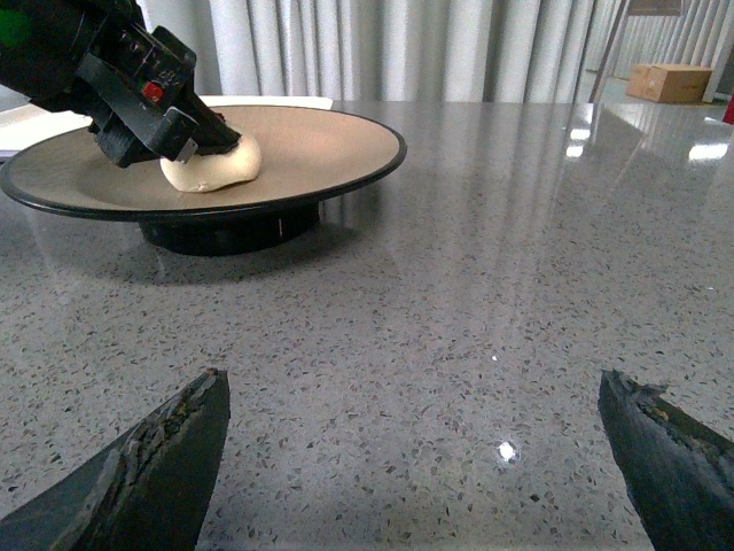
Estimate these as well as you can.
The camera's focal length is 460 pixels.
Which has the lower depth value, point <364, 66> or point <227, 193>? Of the two, point <364, 66> and point <227, 193>, the one nearest the camera is point <227, 193>.
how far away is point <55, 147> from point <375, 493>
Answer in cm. The distance from point <375, 493> to point <55, 147> is 28.6 centimeters.
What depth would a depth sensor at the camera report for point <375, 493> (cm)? Point <375, 493> lies at roughly 13.1 centimeters from the camera.
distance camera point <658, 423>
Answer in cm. In this image, the depth of point <658, 423> is roughly 8.1 centimeters.
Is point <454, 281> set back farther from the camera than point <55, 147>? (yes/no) No.
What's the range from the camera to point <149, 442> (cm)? The distance from the camera to point <149, 442> comes out to 7.3 centimeters.
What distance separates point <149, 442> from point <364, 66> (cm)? Point <364, 66> lies at a distance from point <149, 442> of about 69.5 centimeters.
